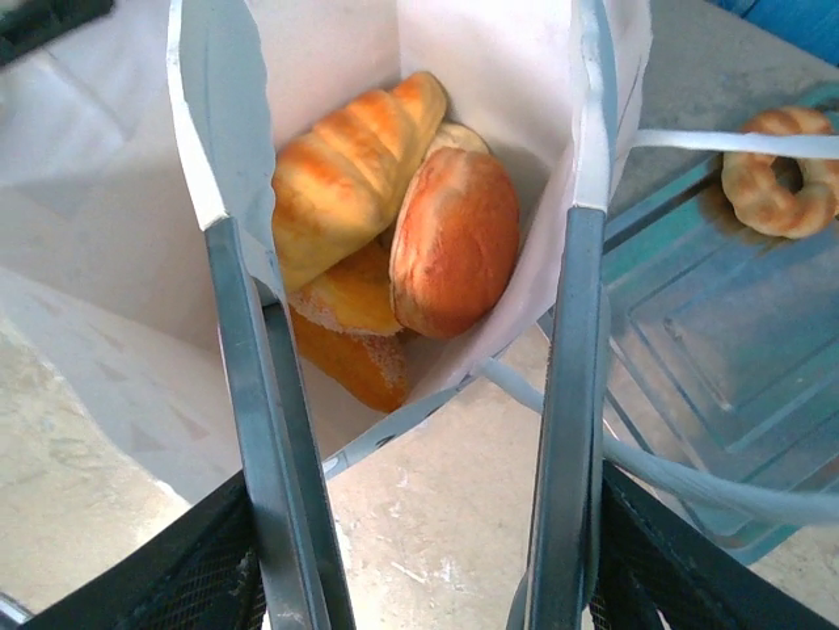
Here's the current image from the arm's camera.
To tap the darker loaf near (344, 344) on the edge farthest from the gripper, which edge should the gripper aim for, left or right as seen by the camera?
left
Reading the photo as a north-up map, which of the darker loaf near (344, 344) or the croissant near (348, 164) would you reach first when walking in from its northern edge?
the croissant
